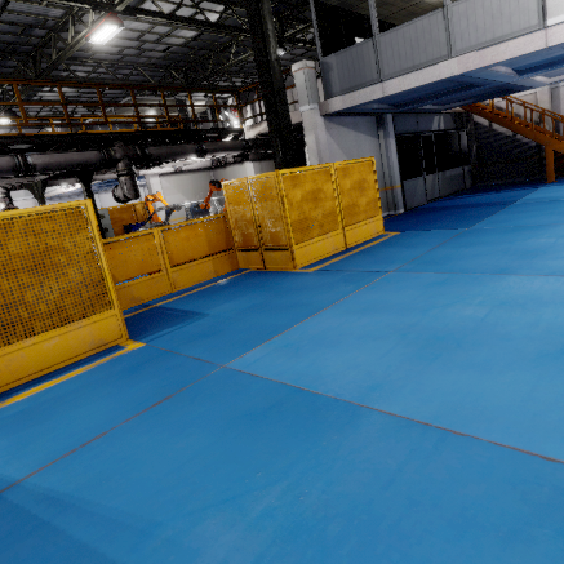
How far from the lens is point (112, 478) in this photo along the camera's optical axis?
3414 millimetres

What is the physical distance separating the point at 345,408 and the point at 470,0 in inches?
393

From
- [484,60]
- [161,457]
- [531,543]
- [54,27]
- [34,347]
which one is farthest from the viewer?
[54,27]

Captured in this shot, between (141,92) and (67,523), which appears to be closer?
(67,523)

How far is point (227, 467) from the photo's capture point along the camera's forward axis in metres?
3.23

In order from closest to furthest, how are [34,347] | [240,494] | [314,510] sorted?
[314,510] < [240,494] < [34,347]

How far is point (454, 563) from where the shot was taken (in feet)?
6.94

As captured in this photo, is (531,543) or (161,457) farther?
(161,457)

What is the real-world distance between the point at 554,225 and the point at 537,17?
4471mm

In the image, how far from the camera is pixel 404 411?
3424 mm

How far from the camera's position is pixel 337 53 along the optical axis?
11.6 metres

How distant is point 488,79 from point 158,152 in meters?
9.76

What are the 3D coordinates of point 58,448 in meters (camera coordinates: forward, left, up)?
(4.02, 2.02, -1.50)

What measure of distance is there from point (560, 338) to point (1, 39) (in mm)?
20830

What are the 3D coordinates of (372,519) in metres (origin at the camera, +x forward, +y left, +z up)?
(2.48, -0.54, -1.38)

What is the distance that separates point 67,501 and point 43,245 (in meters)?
3.81

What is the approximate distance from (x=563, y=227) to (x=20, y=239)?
32.6ft

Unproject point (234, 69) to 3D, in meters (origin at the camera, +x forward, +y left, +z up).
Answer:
(24.88, 2.85, 13.18)

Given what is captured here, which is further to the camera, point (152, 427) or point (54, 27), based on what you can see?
point (54, 27)

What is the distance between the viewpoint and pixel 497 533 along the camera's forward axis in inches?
87.1

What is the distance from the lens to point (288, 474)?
9.88ft

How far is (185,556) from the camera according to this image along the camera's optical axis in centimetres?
254

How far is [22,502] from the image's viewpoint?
11.0 feet
